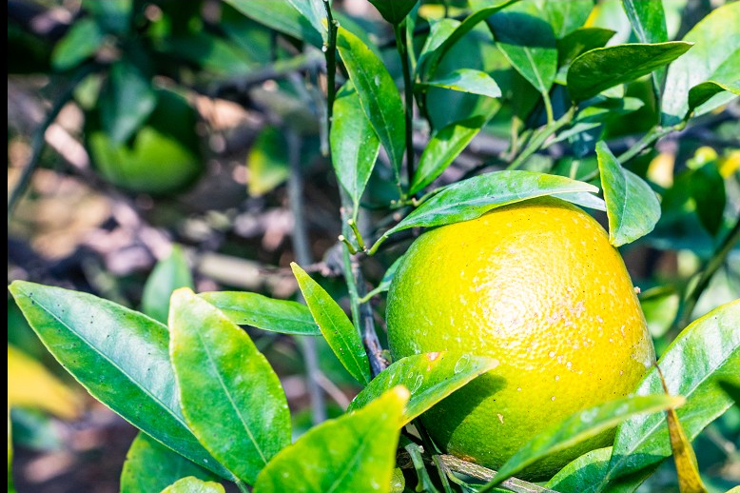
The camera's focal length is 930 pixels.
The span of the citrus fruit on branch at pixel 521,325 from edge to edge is seven centimetres.
